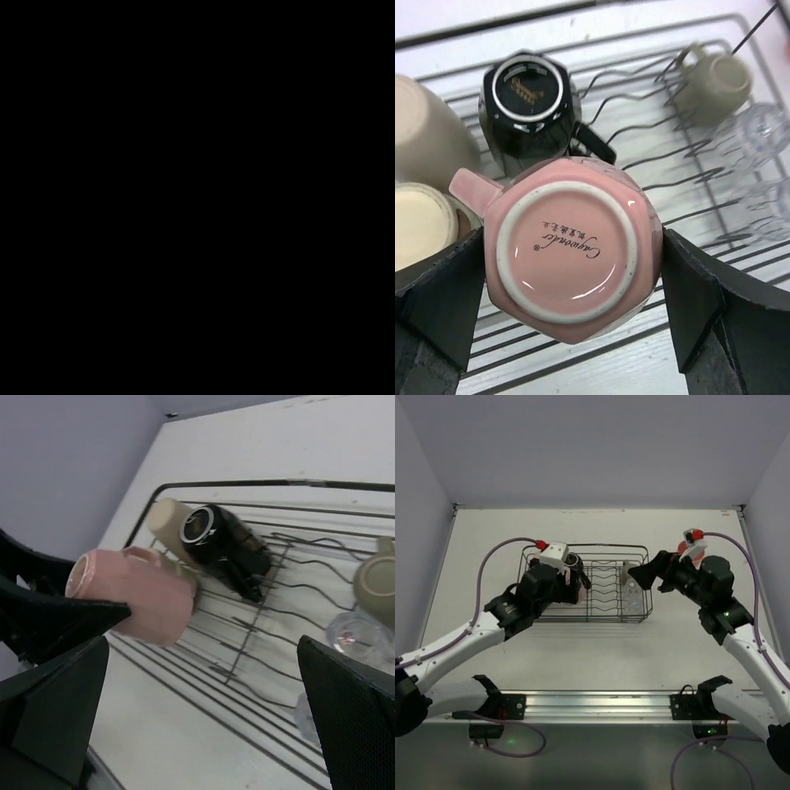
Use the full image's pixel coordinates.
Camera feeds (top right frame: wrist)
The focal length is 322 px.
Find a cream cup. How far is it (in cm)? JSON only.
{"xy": [405, 226], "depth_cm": 21.1}
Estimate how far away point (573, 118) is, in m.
0.228
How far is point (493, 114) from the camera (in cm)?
21.0
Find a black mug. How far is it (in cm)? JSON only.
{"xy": [524, 103], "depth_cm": 21.2}
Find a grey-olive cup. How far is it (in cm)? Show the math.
Position in the image: (718, 82)
Opposite edges: (680, 81), (747, 99)
Apparent span = sqrt((747 - 680)**2 + (99 - 81)**2) = 69 px
Physical span ~ 6.8 cm
Distance = focal length * physical span / apparent span = 322 * 6.8 / 69 = 31.7 cm
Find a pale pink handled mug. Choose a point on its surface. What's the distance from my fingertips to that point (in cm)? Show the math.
Where the fingertips would meet: pixel (573, 253), depth ~ 14.8 cm
Pale pink handled mug: pixel (569, 247), depth ~ 11.1 cm
Ahead = object depth - fingertip depth = 11.1 - 14.8 = -3.7 cm
Right of the fingertips ~ 0.1 cm
Down from the fingertips ~ -0.8 cm
Straight-line distance = sqrt(ahead**2 + right**2 + down**2) = sqrt((-3.7)**2 + 0.1**2 + (-0.8)**2) = 3.8 cm
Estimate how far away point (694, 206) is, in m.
0.353
